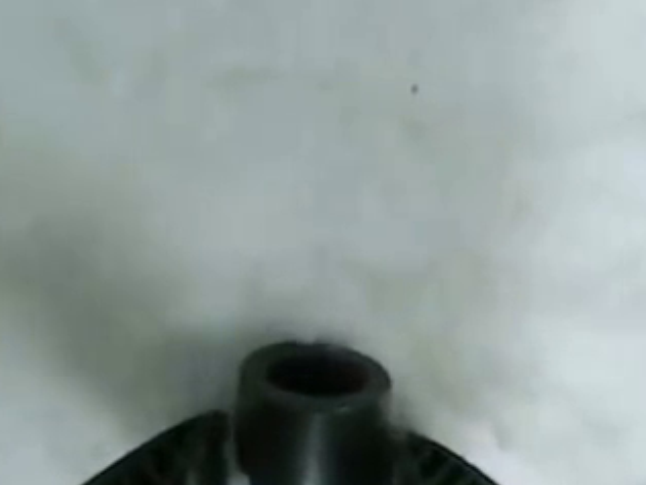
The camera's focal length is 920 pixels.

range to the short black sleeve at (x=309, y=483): 0.11 m
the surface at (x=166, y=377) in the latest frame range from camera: 0.11 m
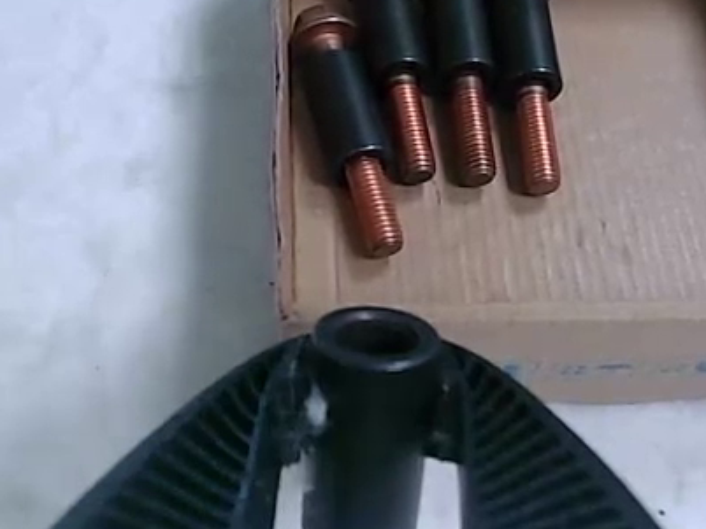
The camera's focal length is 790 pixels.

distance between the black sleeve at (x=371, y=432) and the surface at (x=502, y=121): 0.13 m
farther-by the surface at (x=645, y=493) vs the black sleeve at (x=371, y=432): 0.06 m
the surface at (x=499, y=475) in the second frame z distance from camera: 0.10 m
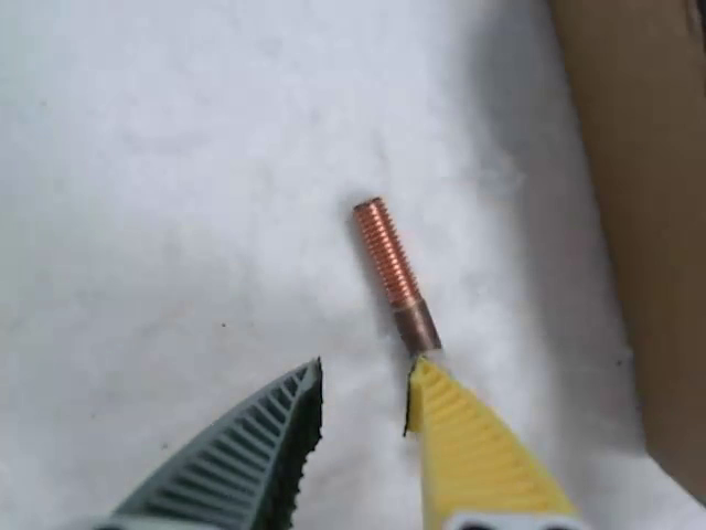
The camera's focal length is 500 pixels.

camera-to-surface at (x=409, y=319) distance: 0.13 m
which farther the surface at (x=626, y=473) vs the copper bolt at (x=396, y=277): The surface at (x=626, y=473)
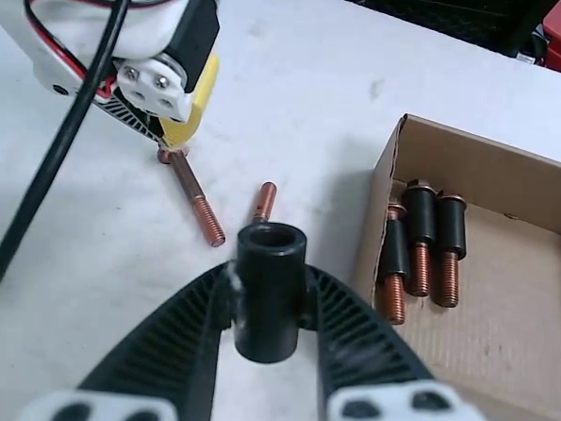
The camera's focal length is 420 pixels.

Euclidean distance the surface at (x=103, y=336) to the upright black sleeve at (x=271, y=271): 0.13 m
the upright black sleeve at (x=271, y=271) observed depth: 0.11 m
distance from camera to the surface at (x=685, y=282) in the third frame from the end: 0.20 m
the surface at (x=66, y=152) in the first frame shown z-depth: 0.10 m
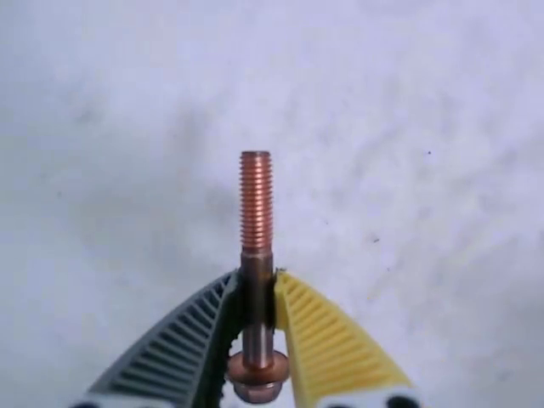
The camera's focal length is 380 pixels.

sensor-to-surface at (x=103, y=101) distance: 0.13 m
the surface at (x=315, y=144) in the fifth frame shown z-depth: 0.14 m
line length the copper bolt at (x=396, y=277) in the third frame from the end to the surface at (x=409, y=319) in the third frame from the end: 0.01 m
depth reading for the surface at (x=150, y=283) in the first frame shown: 0.11 m
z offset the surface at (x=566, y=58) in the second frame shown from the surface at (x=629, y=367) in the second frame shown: 0.07 m
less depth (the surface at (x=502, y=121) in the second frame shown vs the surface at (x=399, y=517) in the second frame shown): The surface at (x=399, y=517) in the second frame shown
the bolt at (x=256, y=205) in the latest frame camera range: 0.11 m
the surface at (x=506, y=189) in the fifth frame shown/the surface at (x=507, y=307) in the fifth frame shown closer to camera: The surface at (x=506, y=189) in the fifth frame shown
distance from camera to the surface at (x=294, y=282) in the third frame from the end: 0.14 m
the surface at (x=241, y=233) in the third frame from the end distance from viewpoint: 0.13 m
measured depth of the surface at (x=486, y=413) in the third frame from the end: 0.10 m
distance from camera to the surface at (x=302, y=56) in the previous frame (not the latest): 0.35 m
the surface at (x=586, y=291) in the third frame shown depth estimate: 0.14 m
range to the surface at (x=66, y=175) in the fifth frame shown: 0.15 m
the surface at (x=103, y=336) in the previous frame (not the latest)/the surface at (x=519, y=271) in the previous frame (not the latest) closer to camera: The surface at (x=103, y=336) in the previous frame (not the latest)
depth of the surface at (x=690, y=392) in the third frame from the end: 0.12 m
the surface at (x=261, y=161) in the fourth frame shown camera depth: 0.28 m
